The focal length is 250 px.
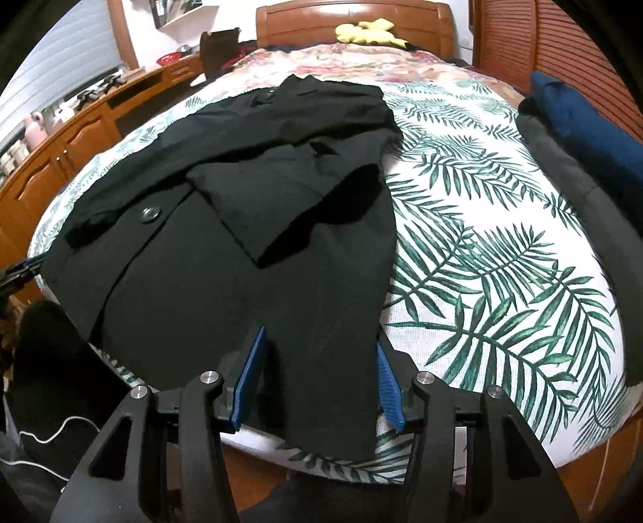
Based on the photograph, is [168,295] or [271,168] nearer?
[168,295]

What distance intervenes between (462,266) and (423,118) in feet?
1.02

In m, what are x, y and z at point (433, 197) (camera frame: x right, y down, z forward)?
(0.106, -0.062, 0.195)

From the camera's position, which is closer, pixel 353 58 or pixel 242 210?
pixel 242 210

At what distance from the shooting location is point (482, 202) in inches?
7.22

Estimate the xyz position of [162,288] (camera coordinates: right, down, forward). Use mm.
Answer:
(-108, 15, 153)

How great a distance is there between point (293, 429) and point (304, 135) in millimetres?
279

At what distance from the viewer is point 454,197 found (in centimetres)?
19.3

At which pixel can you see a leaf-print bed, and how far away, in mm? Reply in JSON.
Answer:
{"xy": [502, 250], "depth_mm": 147}

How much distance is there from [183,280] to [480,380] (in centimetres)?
19.2

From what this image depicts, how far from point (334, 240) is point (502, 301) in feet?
0.38

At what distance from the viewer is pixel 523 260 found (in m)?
0.14

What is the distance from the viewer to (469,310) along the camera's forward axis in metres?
0.12

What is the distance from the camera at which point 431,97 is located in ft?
1.30

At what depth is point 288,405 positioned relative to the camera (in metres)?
0.11

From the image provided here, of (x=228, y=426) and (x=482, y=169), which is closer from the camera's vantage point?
(x=228, y=426)

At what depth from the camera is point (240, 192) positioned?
7.20 inches

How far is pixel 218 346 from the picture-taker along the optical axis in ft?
0.42
